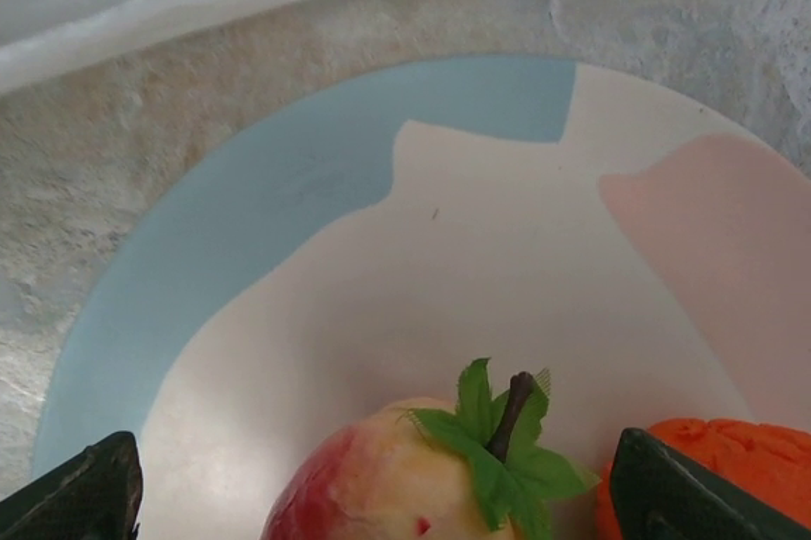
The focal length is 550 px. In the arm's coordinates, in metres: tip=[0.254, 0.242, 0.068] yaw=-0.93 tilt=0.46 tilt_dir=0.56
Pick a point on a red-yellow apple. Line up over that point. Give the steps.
Red-yellow apple: pixel (404, 519)
Going straight down, the gripper lands at: (376, 446)
Offset right in the picture ≈ 0.004 m
Offset up in the picture ≈ -0.011 m
Picture right, in the arm's axes = (cos(yaw), sin(yaw)) = (cos(-0.93), sin(-0.93)) = (0.598, -0.802)
Picture up, in the arm's axes = (-sin(yaw), cos(yaw)) = (0.802, 0.598)
Move = offset right × picture right + offset up × picture up = 0.004 × (0.598, -0.802) + (-0.011) × (0.802, 0.598) = (-0.006, -0.010) m
Target = tip + move = (0.254, 0.242) + (-0.006, -0.010) = (0.248, 0.232) m
Length of the move = √((-0.006)² + (-0.010)²) = 0.012 m
Lined up already (within 0.02 m)? 0.012 < 0.02, so yes
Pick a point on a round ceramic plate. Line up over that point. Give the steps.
Round ceramic plate: pixel (333, 259)
Going straight down, the gripper lands at: (376, 446)
Offset right in the picture ≈ -0.009 m
Offset up in the picture ≈ 0.034 m
Picture right, in the arm's axes = (cos(yaw), sin(yaw)) = (cos(-0.93), sin(-0.93)) = (0.598, -0.802)
Picture up, in the arm's axes = (-sin(yaw), cos(yaw)) = (0.802, 0.598)
Move = offset right × picture right + offset up × picture up = -0.009 × (0.598, -0.802) + 0.034 × (0.802, 0.598) = (0.022, 0.028) m
Target = tip + move = (0.254, 0.242) + (0.022, 0.028) = (0.276, 0.270) m
Length of the move = √(0.022² + 0.028²) = 0.036 m
Lined up already (within 0.02 m)? 0.036 ≥ 0.02, so no
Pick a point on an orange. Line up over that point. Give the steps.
Orange: pixel (755, 445)
Going straight down, the gripper lands at: (376, 446)
Offset right in the picture ≈ 0.085 m
Offset up in the picture ≈ -0.008 m
Picture right, in the arm's axes = (cos(yaw), sin(yaw)) = (cos(-0.93), sin(-0.93)) = (0.598, -0.802)
Picture up, in the arm's axes = (-sin(yaw), cos(yaw)) = (0.802, 0.598)
Move = offset right × picture right + offset up × picture up = 0.085 × (0.598, -0.802) + (-0.008) × (0.802, 0.598) = (0.044, -0.073) m
Target = tip + move = (0.254, 0.242) + (0.044, -0.073) = (0.298, 0.169) m
Length of the move = √(0.044² + (-0.073)²) = 0.085 m
Lined up already (within 0.02 m)? 0.085 ≥ 0.02, so no
